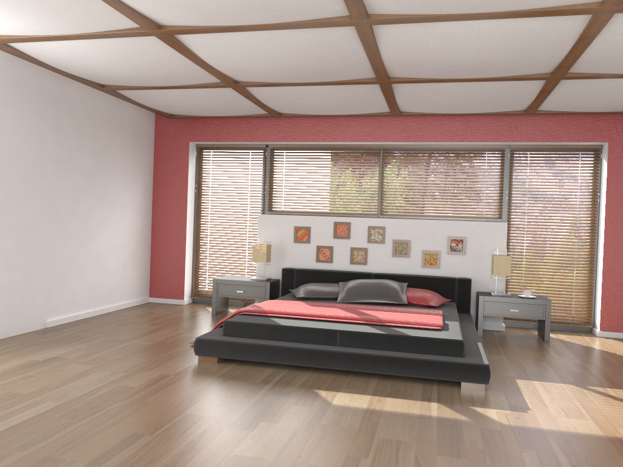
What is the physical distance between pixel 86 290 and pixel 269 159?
8.82ft

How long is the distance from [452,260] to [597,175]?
185 centimetres

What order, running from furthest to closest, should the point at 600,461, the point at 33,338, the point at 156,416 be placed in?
the point at 33,338 > the point at 156,416 > the point at 600,461

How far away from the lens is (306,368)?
4100 mm

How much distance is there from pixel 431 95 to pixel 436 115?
3.29 feet

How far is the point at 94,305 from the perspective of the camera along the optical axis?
5.96 metres

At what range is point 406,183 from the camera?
21.5 feet

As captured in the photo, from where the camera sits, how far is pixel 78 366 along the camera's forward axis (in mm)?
3917

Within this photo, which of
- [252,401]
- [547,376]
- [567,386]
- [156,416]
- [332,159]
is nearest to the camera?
[156,416]

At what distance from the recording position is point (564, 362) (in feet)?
15.1

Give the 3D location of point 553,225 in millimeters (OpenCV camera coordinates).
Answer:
(2737, -93, 6105)

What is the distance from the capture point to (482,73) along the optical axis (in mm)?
4293

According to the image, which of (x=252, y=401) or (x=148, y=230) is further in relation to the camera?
(x=148, y=230)

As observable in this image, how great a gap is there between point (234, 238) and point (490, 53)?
4.18 m

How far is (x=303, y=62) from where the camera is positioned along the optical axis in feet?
13.5

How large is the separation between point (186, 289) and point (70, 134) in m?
2.46

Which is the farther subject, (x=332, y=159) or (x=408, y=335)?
(x=332, y=159)

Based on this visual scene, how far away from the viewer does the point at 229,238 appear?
702 centimetres

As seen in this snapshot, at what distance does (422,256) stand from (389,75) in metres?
2.34

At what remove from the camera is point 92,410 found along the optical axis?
3053 millimetres

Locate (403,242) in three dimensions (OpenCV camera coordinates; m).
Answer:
(1.06, 0.11, 6.22)

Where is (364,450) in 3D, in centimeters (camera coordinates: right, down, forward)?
(26, 106, 264)
